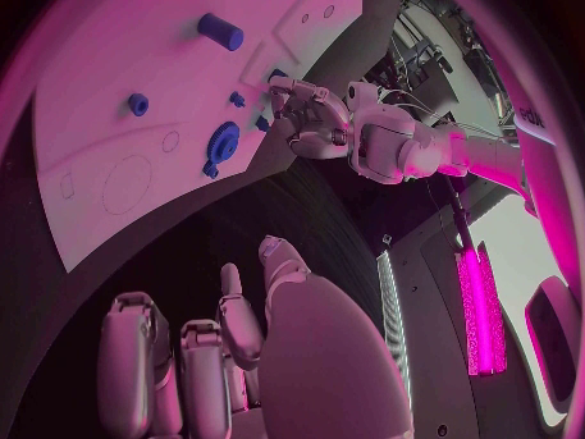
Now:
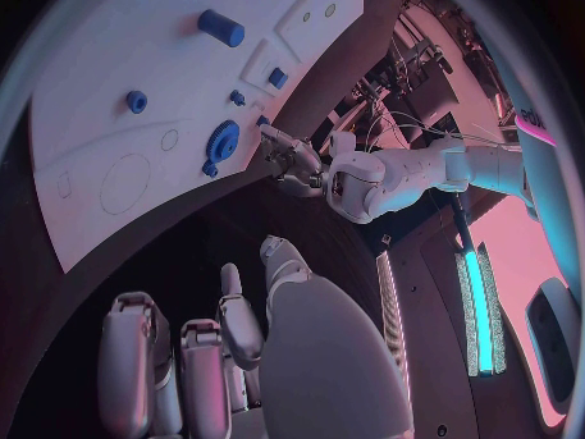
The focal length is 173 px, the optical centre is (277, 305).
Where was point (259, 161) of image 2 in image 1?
[259, 162]
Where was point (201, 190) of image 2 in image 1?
[202, 190]
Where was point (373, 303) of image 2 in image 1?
[373, 303]
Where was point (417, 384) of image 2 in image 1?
[418, 384]
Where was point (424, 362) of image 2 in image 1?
[424, 362]
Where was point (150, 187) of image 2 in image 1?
[152, 188]
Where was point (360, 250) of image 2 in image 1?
[361, 250]
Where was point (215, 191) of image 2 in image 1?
[216, 191]
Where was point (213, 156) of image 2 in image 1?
[213, 157]
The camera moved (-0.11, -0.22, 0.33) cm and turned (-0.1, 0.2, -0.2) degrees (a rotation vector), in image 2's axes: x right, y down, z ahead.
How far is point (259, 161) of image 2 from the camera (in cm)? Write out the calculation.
Same point in image 1: (259, 162)
Lens distortion: too large to triangulate
Depth by eye: about 43.0 cm
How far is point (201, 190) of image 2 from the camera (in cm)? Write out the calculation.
Same point in image 1: (202, 190)
Lens distortion: too large to triangulate
Depth by eye: about 30.3 cm
